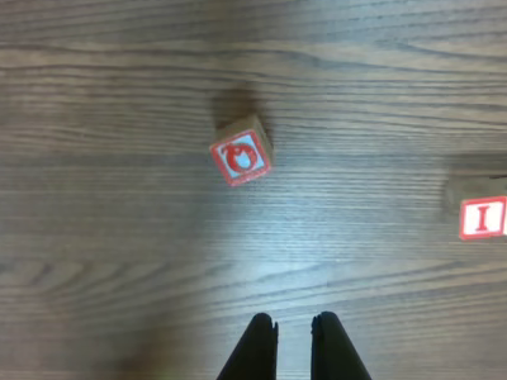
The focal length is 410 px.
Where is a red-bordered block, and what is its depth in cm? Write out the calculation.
Position in the image: (482, 212)
Opposite edges: (460, 220), (504, 216)
Size in the image = √((504 - 460)² + (220 - 216)²) = 44 px
Actual size ≈ 2.9 cm
Depth = focal length × actual size / size in the image = 410 × 2.9 / 44 = 27.0 cm
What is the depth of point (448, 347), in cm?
36.6
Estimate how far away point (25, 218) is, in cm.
30.1
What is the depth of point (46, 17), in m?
0.240
